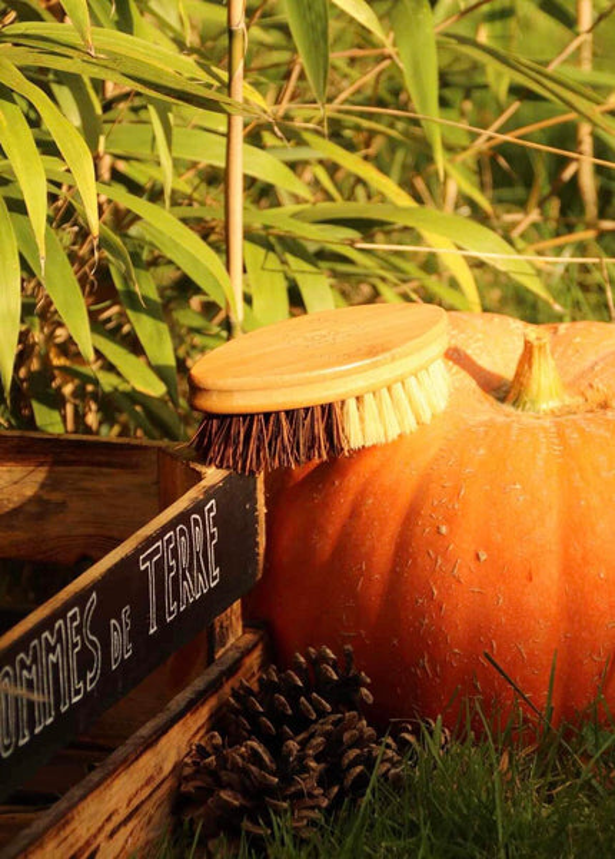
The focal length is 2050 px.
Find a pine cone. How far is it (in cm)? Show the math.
Pixel: (289, 748)
Edges: (186, 813), (369, 696)
Size in pixels = √((369 − 186)² + (813 − 696)²) = 217 px
True size ≈ 10.1 cm
Distance = focal length × true size / size in pixels = 2050 × 10.1 / 217 = 95.4 cm
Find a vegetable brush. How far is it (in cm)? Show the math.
Pixel: (321, 387)
Edges: (200, 424), (446, 344)
Size in pixels = √((446 − 200)² + (424 − 344)²) = 259 px
True size ≈ 12.6 cm
Distance = focal length × true size / size in pixels = 2050 × 12.6 / 259 = 99.7 cm
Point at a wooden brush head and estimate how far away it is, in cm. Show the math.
Pixel: (318, 358)
Edges: (192, 390), (446, 327)
Size in pixels = √((446 − 192)² + (390 − 327)²) = 262 px
True size ≈ 12.7 cm
Distance = focal length × true size / size in pixels = 2050 × 12.7 / 262 = 99.4 cm
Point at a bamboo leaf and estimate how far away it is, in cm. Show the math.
Pixel: (444, 229)
Edges: (298, 212), (552, 298)
Size in pixels = √((552 − 298)² + (298 − 212)²) = 268 px
True size ≈ 15.9 cm
Distance = focal length × true size / size in pixels = 2050 × 15.9 / 268 = 121.6 cm
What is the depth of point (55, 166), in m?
1.13
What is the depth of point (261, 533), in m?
1.04
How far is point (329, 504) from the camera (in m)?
1.04
